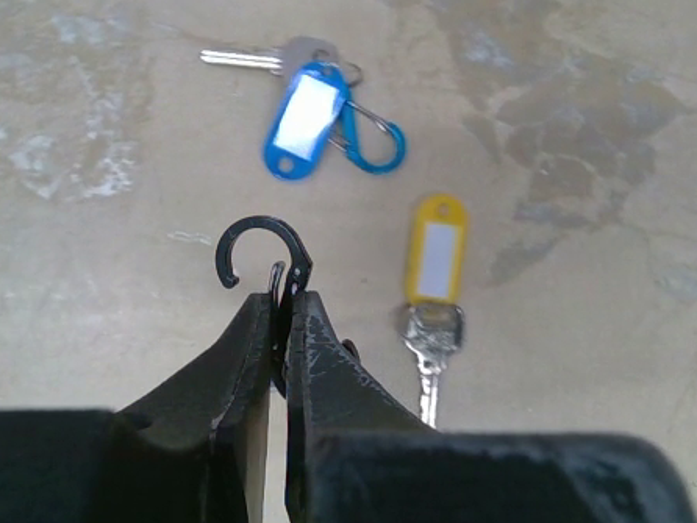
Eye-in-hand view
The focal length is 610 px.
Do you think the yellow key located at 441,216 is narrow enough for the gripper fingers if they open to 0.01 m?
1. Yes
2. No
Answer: 2
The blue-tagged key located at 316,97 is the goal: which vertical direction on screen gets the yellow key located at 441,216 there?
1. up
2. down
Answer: 1
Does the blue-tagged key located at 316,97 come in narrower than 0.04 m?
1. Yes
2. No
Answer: 1
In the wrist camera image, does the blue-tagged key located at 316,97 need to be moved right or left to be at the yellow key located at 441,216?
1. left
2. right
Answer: 2
